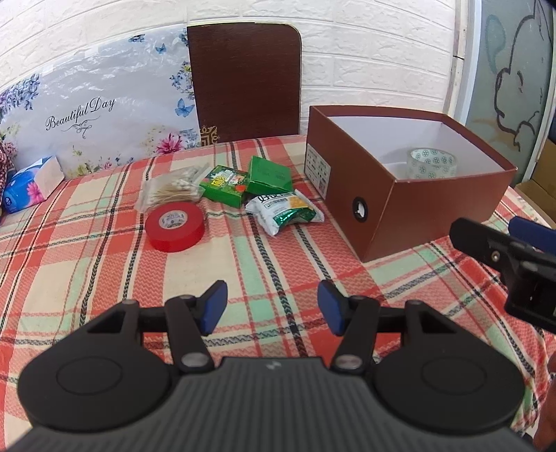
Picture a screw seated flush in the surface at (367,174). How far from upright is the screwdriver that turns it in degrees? 89°
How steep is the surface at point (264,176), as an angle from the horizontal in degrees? 20°
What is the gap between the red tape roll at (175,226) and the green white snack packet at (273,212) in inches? 2 in
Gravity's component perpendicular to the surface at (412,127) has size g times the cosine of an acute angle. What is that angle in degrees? 88°
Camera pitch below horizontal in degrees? 43°
